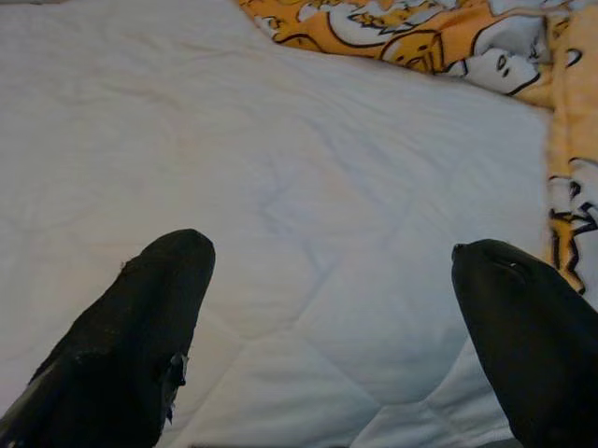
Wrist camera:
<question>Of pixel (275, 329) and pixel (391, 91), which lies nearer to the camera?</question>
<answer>Pixel (275, 329)</answer>
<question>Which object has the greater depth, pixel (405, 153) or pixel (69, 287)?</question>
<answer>Pixel (405, 153)</answer>
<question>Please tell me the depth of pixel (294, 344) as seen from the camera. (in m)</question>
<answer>Around 0.301 meters</answer>
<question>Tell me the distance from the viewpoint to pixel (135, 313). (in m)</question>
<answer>Around 0.065 meters</answer>
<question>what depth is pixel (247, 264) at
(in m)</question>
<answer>Around 0.341 meters</answer>
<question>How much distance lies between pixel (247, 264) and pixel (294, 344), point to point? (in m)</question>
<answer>Around 0.083 meters</answer>
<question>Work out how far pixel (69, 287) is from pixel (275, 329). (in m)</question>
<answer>Around 0.180 meters</answer>
